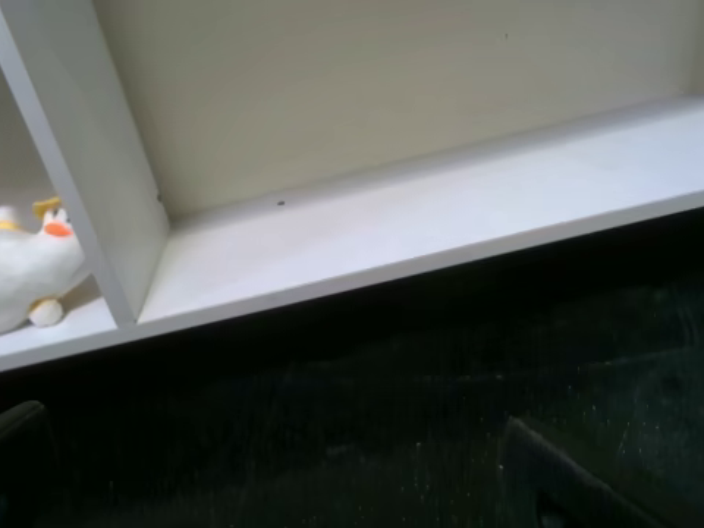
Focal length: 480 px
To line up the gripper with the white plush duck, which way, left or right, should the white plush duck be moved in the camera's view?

right

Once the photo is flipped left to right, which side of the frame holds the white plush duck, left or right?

right

